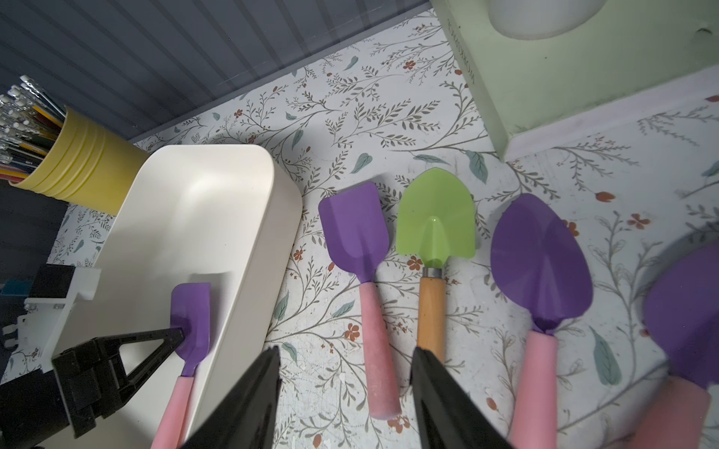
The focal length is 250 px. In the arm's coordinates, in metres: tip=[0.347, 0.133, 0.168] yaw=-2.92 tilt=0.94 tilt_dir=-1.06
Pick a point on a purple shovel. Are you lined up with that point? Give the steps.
Purple shovel: pixel (540, 270)
Spot straight below the gripper: (413, 350)
Offset right in the picture ≈ 0.105 m
Offset up in the picture ≈ 0.054 m
Picture right, in the arm's axes = (cos(yaw), sin(yaw)) = (cos(-2.92), sin(-2.92)) = (-0.976, -0.220)
Picture up, in the arm's axes = (-sin(yaw), cos(yaw)) = (0.220, -0.976)
Move = offset right * picture right + offset up * picture up = 0.105 * (-0.976, -0.220) + 0.054 * (0.220, -0.976) = (-0.091, -0.076) m
Target = tip + move = (0.347, 0.133) + (-0.091, -0.076) = (0.256, 0.057) m
Length of the move = sqrt((-0.091)^2 + (-0.076)^2) = 0.119 m
Lined up (within 0.02 m)? 0.119 >= 0.02, so no
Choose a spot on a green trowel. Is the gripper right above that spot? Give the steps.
Green trowel: pixel (435, 214)
Spot straight below the gripper: (413, 350)
Offset right in the picture ≈ 0.035 m
Offset up in the picture ≈ 0.115 m
Picture right, in the arm's axes = (cos(yaw), sin(yaw)) = (cos(-2.92), sin(-2.92)) = (-0.976, -0.220)
Picture up, in the arm's axes = (-sin(yaw), cos(yaw)) = (0.220, -0.976)
Move = offset right * picture right + offset up * picture up = 0.035 * (-0.976, -0.220) + 0.115 * (0.220, -0.976) = (-0.009, -0.120) m
Target = tip + move = (0.347, 0.133) + (-0.009, -0.120) = (0.338, 0.013) m
Length of the move = sqrt((-0.009)^2 + (-0.120)^2) = 0.120 m
Lined up (within 0.02 m)? 0.120 >= 0.02, so no
